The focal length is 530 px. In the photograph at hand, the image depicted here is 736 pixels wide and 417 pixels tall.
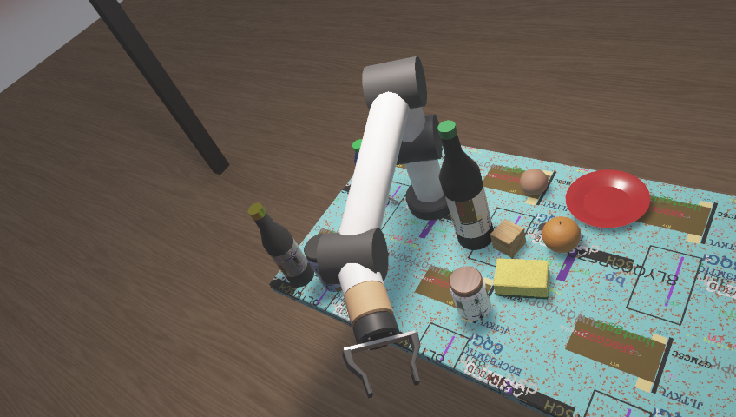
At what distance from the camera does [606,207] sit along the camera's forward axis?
1.05m

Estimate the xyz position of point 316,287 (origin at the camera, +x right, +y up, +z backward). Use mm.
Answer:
(-112, -170, -1155)

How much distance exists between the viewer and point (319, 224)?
1.28m

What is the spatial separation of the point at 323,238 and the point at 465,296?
26.7 centimetres

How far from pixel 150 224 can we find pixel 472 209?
2.01 meters

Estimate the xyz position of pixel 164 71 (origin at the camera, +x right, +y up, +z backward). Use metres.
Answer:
(-0.876, 0.588, -2.293)

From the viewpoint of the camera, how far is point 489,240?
3.542 ft

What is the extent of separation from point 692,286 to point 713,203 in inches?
7.53

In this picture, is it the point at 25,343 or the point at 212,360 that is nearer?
the point at 212,360

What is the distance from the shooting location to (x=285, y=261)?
1.10m

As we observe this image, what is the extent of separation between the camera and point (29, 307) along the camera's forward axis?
96.30 inches

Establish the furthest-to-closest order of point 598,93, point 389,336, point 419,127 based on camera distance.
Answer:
point 598,93 → point 419,127 → point 389,336

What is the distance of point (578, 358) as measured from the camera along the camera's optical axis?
88.1 cm

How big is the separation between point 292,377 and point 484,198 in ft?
3.50

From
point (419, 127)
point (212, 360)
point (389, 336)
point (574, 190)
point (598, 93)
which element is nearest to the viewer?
point (389, 336)

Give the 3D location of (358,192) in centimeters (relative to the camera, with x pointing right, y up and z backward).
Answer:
(-1.7, 2.7, -91.3)

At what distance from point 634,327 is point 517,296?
19.6 cm

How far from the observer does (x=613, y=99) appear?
215.9cm

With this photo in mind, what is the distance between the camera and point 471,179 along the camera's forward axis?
95.5cm

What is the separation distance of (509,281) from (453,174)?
0.730ft

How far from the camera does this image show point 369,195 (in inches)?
35.70

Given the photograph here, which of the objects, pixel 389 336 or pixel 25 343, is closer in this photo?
pixel 389 336

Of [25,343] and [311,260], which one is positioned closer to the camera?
[311,260]
